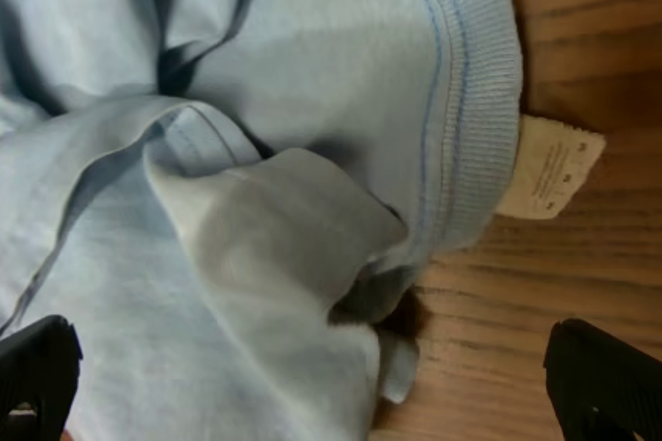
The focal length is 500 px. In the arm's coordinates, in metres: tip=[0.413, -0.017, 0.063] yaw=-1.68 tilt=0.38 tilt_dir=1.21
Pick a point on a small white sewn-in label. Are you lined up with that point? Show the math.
Small white sewn-in label: pixel (548, 171)
Going straight down, the gripper lands at: (349, 279)
Error right in the image ≈ 0.041 m
Error up in the image ≈ 0.018 m
Image right, in the arm's axes = (cos(yaw), sin(yaw)) = (cos(-1.68), sin(-1.68)) = (-0.109, -0.994)
Image up, in the arm's axes = (-sin(yaw), cos(yaw)) = (0.994, -0.109)
Move = error right × image right + error up × image up = 0.041 × (-0.109, -0.994) + 0.018 × (0.994, -0.109) = (0.013, -0.043) m
Goal = tip + move = (0.413, -0.017) + (0.013, -0.043) = (0.426, -0.060) m
Length of the move = √(0.013² + (-0.043)²) = 0.045 m
Lined up (within 0.02 m)? 0.045 ≥ 0.02, so no
